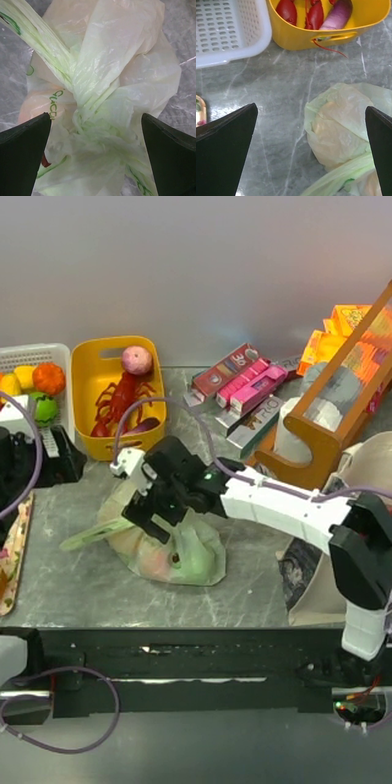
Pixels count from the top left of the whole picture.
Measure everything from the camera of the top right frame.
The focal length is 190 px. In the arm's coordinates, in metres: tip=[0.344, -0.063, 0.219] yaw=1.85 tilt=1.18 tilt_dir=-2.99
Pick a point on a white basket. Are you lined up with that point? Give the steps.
White basket: pixel (221, 28)
Going straight down, the gripper lands at: (280, 126)
Offset right in the image ≈ -0.118 m
Offset up in the image ≈ 0.169 m
Image right, in the arm's axes = (cos(yaw), sin(yaw)) = (cos(1.85), sin(1.85)) = (-0.276, 0.961)
Image up, in the arm's axes = (-sin(yaw), cos(yaw)) = (-0.961, -0.276)
Move = offset right × image right + offset up × image up = -0.118 × (-0.276, 0.961) + 0.169 × (-0.961, -0.276) = (-0.130, -0.160) m
New position = tip + move = (0.344, -0.063) + (-0.130, -0.160) = (0.214, -0.223) m
Distance to move = √((-0.130)² + (-0.160)²) = 0.206 m
Lined up (within 0.02 m)? 0.206 ≥ 0.02, so no
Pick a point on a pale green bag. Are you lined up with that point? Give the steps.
Pale green bag: pixel (350, 115)
Going straight down, the gripper lands at: (280, 126)
Offset right in the image ≈ 0.091 m
Offset up in the image ≈ 0.014 m
Image right, in the arm's axes = (cos(yaw), sin(yaw)) = (cos(1.85), sin(1.85)) = (-0.276, 0.961)
Image up, in the arm's axes = (-sin(yaw), cos(yaw)) = (-0.961, -0.276)
Move = offset right × image right + offset up × image up = 0.091 × (-0.276, 0.961) + 0.014 × (-0.961, -0.276) = (-0.039, 0.084) m
New position = tip + move = (0.344, -0.063) + (-0.039, 0.084) = (0.305, 0.021) m
Distance to move = √((-0.039)² + 0.084²) = 0.093 m
Lined up (within 0.02 m)? 0.093 ≥ 0.02, so no
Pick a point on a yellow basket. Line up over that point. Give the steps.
Yellow basket: pixel (374, 3)
Going straight down, the gripper lands at: (280, 126)
Offset right in the image ≈ 0.146 m
Offset up in the image ≈ 0.222 m
Image right, in the arm's axes = (cos(yaw), sin(yaw)) = (cos(1.85), sin(1.85)) = (-0.276, 0.961)
Image up, in the arm's axes = (-sin(yaw), cos(yaw)) = (-0.961, -0.276)
Move = offset right × image right + offset up × image up = 0.146 × (-0.276, 0.961) + 0.222 × (-0.961, -0.276) = (-0.254, 0.079) m
New position = tip + move = (0.344, -0.063) + (-0.254, 0.079) = (0.090, 0.016) m
Distance to move = √((-0.254)² + 0.079²) = 0.266 m
Lined up before the move (within 0.02 m)? 0.266 ≥ 0.02, so no
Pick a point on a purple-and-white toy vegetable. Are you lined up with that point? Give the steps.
Purple-and-white toy vegetable: pixel (335, 13)
Going straight down, the gripper lands at: (280, 126)
Offset right in the image ≈ 0.081 m
Offset up in the image ≈ 0.207 m
Image right, in the arm's axes = (cos(yaw), sin(yaw)) = (cos(1.85), sin(1.85)) = (-0.276, 0.961)
Image up, in the arm's axes = (-sin(yaw), cos(yaw)) = (-0.961, -0.276)
Move = offset right × image right + offset up × image up = 0.081 × (-0.276, 0.961) + 0.207 × (-0.961, -0.276) = (-0.221, 0.021) m
New position = tip + move = (0.344, -0.063) + (-0.221, 0.021) = (0.123, -0.042) m
Distance to move = √((-0.221)² + 0.021²) = 0.222 m
Lined up (within 0.02 m)? 0.222 ≥ 0.02, so no
